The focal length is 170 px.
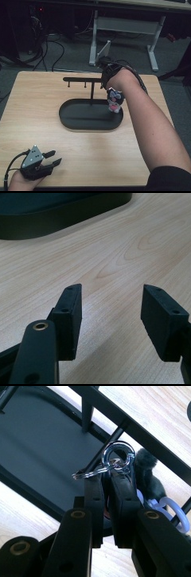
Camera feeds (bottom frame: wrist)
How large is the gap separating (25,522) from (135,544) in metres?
0.26

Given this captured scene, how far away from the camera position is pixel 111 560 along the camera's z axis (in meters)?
0.31

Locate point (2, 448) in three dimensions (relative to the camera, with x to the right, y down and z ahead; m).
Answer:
(-0.152, -0.054, 0.277)

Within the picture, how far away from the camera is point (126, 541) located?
0.08 metres

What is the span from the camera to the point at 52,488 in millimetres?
290

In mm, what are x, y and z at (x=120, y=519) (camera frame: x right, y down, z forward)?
(11, 17, 80)

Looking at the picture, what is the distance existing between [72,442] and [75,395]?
75 mm

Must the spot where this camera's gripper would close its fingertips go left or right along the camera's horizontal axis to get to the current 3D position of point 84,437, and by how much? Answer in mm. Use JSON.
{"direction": "left", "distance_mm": 23}

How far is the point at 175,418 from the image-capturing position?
29.6cm

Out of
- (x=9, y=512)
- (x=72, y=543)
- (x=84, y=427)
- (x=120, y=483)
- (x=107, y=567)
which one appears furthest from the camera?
(x=107, y=567)

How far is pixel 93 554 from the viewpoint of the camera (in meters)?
0.31

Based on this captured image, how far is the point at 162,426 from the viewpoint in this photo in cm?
29.6

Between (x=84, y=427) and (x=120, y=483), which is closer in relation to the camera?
(x=120, y=483)

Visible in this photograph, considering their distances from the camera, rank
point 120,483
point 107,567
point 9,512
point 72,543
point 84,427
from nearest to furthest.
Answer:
point 72,543 < point 120,483 < point 84,427 < point 9,512 < point 107,567

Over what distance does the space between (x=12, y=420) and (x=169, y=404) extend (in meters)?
0.26

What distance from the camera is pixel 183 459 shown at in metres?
0.30

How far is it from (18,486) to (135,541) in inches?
10.06

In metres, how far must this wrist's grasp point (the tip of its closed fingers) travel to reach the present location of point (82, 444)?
0.19

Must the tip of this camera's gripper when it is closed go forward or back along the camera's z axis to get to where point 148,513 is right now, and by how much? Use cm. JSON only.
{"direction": "back", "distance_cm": 3.7}

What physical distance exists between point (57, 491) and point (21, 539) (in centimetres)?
23.5

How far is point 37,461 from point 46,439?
0.130ft

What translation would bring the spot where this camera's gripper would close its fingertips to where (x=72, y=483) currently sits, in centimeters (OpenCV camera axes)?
(-4.5, -0.3, 17.9)

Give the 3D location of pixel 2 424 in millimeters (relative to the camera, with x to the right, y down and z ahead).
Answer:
(-149, -92, 273)

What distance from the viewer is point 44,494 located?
0.953ft

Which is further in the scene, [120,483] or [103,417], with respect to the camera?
[103,417]

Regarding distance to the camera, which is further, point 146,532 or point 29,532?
point 29,532

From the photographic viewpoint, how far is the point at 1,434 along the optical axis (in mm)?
275
